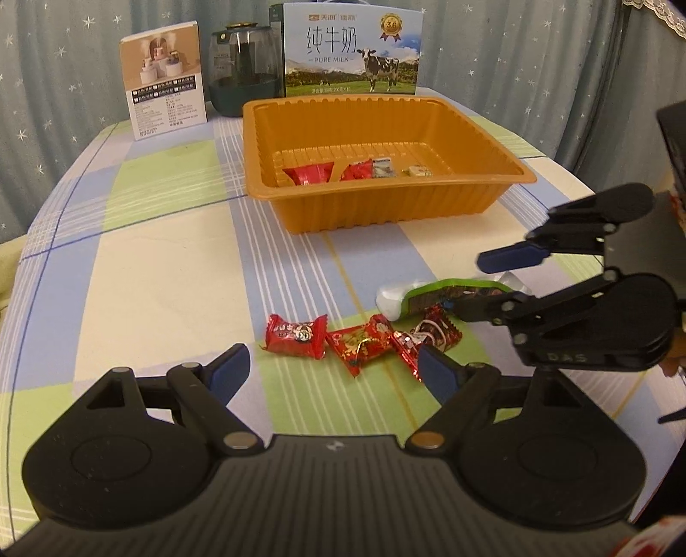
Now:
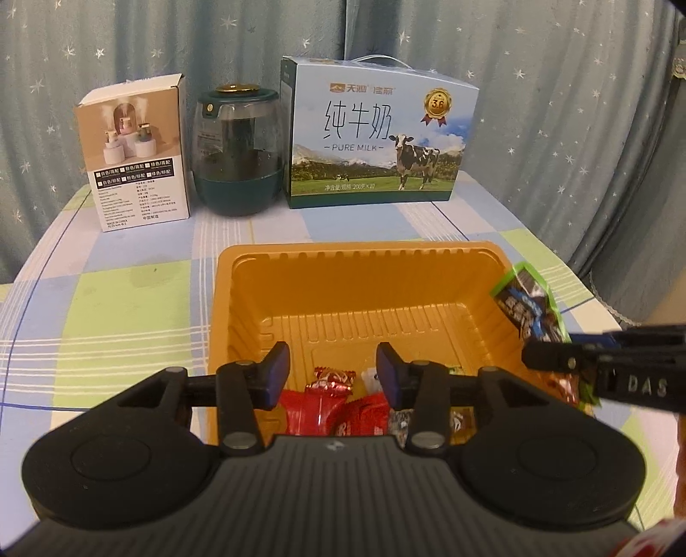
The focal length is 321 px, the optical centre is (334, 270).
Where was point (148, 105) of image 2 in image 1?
[177, 38]
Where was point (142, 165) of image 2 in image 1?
[171, 82]
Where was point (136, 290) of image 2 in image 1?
[172, 158]
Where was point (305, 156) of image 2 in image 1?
[294, 67]
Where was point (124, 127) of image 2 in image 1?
[157, 55]
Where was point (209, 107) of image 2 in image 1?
[222, 36]
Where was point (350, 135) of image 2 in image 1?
[327, 50]
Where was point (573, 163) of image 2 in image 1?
[535, 86]
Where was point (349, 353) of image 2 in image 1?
[339, 164]
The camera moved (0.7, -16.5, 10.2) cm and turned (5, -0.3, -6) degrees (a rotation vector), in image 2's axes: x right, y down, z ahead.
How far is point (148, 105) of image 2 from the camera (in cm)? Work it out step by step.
Same point in image 1: (177, 38)
Lens distortion: too large to triangulate
Depth ≈ 28.8 cm
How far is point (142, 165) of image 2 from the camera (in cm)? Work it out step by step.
Same point in image 1: (171, 82)
Lens distortion: too large to triangulate
Depth ≈ 33.1 cm
